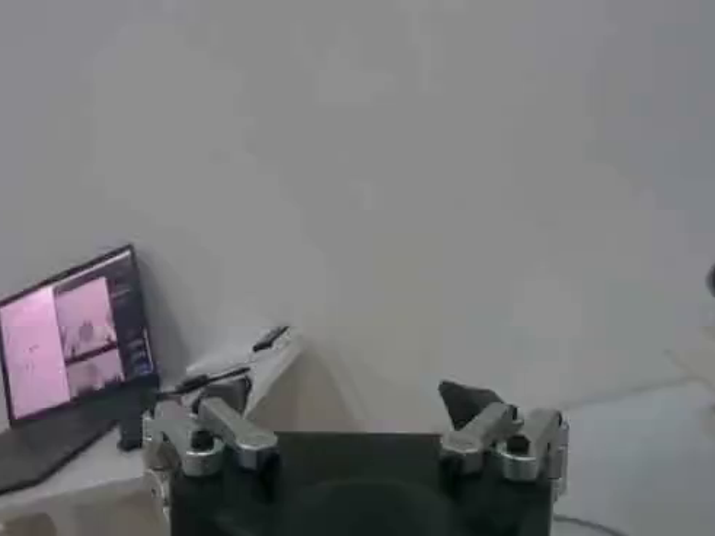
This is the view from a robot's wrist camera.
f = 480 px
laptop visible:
YES
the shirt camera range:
no shirt in view
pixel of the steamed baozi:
not in the image
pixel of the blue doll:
can't see any blue doll
